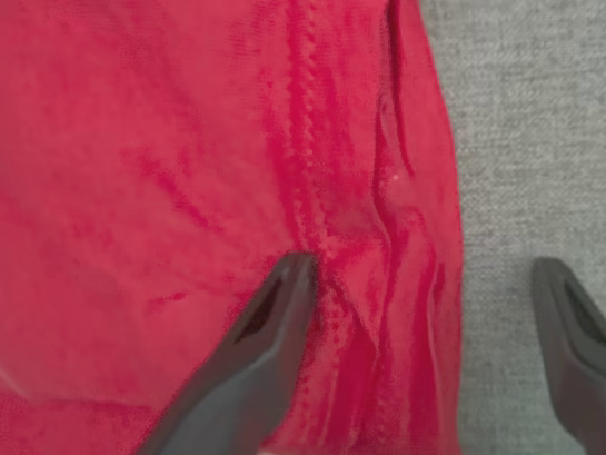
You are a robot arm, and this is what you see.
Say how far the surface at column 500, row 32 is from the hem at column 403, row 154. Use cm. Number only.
3.1
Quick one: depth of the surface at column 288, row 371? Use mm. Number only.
83
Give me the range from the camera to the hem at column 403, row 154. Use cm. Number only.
9.6
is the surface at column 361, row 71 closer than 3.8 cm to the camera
nope
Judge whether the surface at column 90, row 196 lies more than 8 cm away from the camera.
yep
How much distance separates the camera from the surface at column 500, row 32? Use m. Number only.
0.098
